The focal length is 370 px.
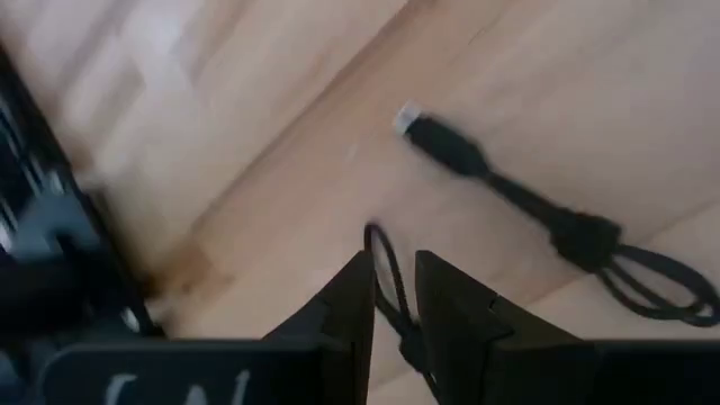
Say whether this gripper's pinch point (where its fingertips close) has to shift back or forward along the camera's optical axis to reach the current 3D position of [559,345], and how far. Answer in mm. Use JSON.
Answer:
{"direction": "back", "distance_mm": 68}

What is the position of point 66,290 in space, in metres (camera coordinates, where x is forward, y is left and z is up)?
(0.231, 0.189, -0.054)

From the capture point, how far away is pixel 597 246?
0.130m

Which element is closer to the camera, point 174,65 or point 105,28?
point 174,65

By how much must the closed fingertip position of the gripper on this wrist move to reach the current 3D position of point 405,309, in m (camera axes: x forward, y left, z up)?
(0.069, -0.011, -0.032)

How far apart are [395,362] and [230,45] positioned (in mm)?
194

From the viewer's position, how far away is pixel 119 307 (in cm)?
23.4

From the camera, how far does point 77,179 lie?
25.1 cm

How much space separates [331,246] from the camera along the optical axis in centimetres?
19.2

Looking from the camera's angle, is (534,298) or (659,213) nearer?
(659,213)

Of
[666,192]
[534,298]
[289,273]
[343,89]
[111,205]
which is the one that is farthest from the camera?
[111,205]

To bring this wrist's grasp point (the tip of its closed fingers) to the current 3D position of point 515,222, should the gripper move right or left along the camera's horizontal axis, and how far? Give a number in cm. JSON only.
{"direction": "right", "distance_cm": 5.5}

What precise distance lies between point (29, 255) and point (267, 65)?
22.1 cm

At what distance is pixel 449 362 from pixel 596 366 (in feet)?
0.146

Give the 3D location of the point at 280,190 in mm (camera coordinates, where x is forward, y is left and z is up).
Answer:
(200, 45, 8)

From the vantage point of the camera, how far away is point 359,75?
0.575 ft

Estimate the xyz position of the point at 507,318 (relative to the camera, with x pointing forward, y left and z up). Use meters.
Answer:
(0.066, -0.026, -0.020)

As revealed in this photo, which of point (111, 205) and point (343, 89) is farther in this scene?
point (111, 205)

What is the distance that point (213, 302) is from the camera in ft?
0.753

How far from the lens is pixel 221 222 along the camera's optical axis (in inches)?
8.66

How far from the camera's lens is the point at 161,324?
0.250m

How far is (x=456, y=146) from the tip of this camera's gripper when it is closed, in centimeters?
6.7

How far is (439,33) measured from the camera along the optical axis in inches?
6.24

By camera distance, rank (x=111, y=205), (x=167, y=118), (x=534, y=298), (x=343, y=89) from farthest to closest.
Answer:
(x=111, y=205)
(x=167, y=118)
(x=343, y=89)
(x=534, y=298)

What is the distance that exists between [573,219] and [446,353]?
0.279 feet

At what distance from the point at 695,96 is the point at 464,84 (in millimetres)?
80

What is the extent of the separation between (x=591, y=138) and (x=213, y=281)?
21.5 cm
